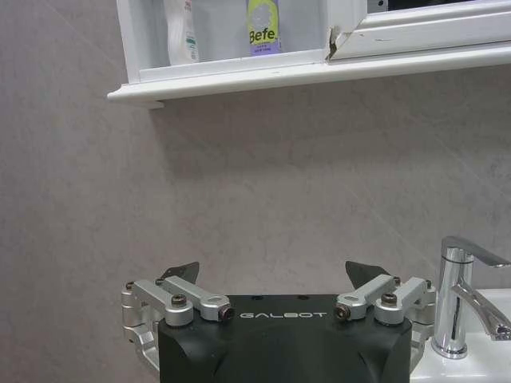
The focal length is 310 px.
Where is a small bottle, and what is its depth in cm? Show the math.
Pixel: (261, 11)
Opposite edges: (247, 28), (279, 26)
Span in pixels = sqrt((279 - 247)^2 + (28 - 26)^2) = 32 px
Actual span ≈ 4.2 cm
Distance = focal length * actual span / span in pixels = 310 * 4.2 / 32 = 40.7 cm
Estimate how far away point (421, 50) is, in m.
0.382
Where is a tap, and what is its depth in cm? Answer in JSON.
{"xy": [460, 251], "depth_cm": 43.3}
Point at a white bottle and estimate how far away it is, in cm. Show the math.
Pixel: (184, 52)
Opposite edges: (168, 33), (193, 30)
Span in pixels = sqrt((193 - 168)^2 + (33 - 30)^2) = 25 px
Actual span ≈ 3.5 cm
Distance = focal length * actual span / span in pixels = 310 * 3.5 / 25 = 43.4 cm
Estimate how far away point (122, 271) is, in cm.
58.8
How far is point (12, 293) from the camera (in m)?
0.614
